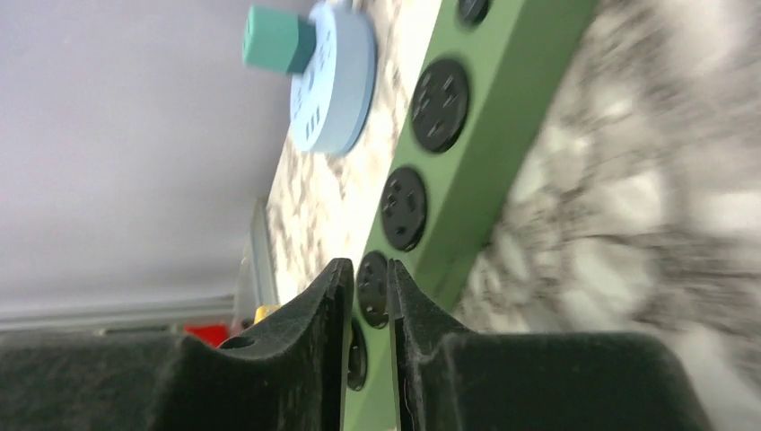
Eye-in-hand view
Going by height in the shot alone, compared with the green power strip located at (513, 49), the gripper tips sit lower.
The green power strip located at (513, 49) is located 89mm from the end effector's fingertips.
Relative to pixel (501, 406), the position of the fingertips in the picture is higher.
